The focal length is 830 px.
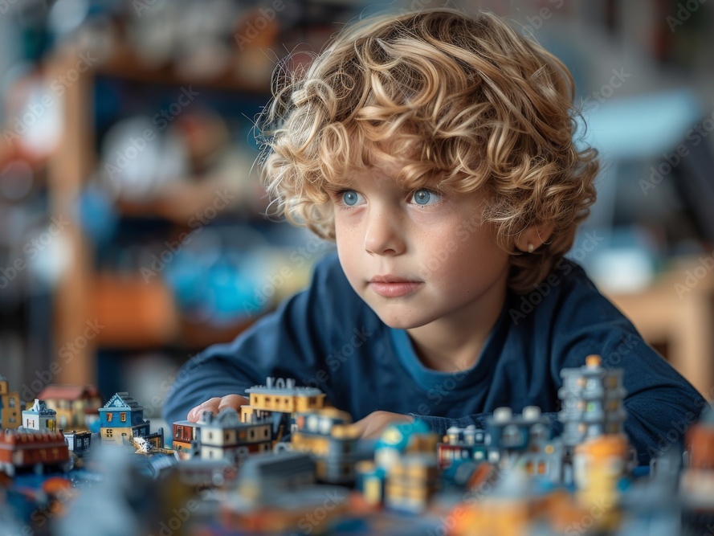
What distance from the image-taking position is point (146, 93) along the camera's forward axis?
8.47ft

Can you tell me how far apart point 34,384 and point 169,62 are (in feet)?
3.60

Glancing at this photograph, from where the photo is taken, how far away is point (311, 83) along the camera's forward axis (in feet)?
3.28

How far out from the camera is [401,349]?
3.72 feet

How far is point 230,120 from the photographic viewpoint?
2.66 metres

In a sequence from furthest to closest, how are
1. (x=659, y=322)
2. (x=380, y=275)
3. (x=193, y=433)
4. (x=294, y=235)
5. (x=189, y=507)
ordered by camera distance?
1. (x=294, y=235)
2. (x=659, y=322)
3. (x=380, y=275)
4. (x=193, y=433)
5. (x=189, y=507)

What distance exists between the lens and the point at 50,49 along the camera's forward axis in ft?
8.53

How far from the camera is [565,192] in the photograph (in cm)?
102

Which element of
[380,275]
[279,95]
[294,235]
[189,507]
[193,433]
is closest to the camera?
[189,507]

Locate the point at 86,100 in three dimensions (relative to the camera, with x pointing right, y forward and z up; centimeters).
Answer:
(-79, 243, 49)

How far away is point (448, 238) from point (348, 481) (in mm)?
358

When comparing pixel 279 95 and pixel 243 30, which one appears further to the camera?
pixel 243 30

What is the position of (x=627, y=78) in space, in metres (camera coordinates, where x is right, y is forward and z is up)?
(1.01, 3.12, 0.71)

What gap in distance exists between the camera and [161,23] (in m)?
2.52

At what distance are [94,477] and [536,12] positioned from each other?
112 inches

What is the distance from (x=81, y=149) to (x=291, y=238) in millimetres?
701

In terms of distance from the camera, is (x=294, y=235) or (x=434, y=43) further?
(x=294, y=235)

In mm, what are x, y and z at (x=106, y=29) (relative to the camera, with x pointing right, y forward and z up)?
(-732, 2445, 697)

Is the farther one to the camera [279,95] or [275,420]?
[279,95]

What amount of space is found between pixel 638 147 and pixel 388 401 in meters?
1.79

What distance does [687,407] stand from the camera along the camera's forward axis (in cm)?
86

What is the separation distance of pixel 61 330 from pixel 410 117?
1897mm

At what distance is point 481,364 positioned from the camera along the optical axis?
1.08 m
